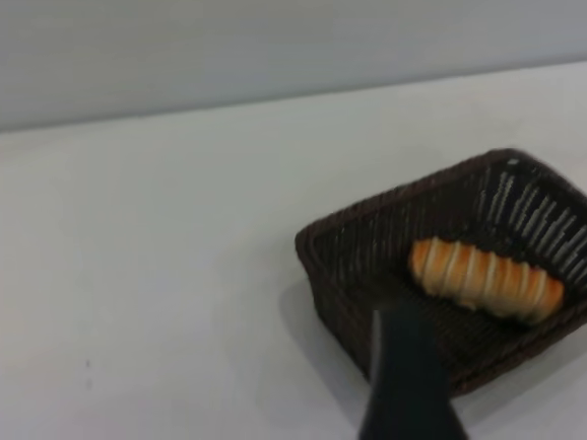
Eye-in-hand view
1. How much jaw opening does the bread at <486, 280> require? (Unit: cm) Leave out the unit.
6.0
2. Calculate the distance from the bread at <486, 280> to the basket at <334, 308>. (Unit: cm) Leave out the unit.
16.4
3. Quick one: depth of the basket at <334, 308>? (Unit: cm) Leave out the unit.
54.4
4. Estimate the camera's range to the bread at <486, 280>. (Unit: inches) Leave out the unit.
23.7
